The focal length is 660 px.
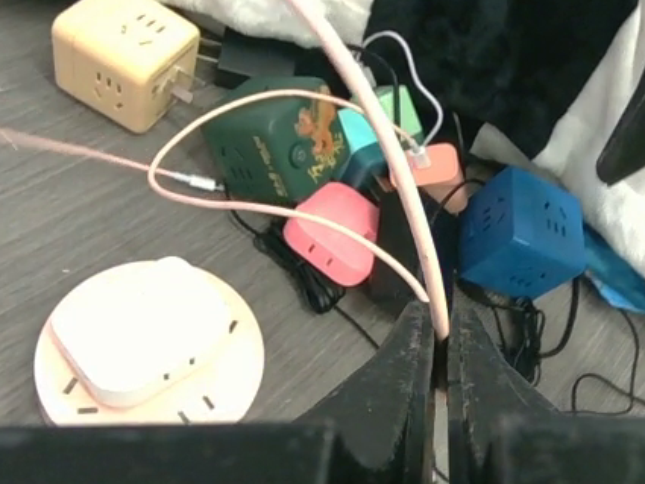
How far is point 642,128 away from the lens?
26.0 cm

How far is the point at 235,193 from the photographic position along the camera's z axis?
0.410 meters

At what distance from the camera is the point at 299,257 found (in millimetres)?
389

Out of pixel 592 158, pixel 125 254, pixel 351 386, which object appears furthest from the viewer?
pixel 592 158

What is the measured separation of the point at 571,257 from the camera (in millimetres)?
383

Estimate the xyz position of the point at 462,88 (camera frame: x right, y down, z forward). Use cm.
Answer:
(9.0, -9.8, 41.0)

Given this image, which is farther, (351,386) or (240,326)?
(240,326)

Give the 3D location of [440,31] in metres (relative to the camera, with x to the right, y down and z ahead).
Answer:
(0.073, -0.129, 0.393)

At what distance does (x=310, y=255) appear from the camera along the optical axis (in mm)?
380

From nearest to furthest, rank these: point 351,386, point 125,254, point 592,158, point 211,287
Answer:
point 351,386, point 211,287, point 125,254, point 592,158

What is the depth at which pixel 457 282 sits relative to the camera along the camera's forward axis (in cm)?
41.2

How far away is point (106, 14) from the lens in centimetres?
38.7

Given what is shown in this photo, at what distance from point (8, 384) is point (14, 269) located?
6.0 centimetres

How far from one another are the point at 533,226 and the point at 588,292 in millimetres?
105

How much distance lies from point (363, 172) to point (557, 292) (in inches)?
6.42

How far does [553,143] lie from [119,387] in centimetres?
29.7

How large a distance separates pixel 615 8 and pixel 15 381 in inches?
14.59

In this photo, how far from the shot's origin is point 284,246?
1.290 feet

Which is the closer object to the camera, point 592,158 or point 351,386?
point 351,386

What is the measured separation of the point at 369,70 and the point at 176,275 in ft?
0.633

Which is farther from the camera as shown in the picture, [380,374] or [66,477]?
[380,374]

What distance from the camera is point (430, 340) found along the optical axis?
0.115 meters

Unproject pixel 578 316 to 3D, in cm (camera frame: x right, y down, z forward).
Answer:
(18.0, 5.3, 43.7)
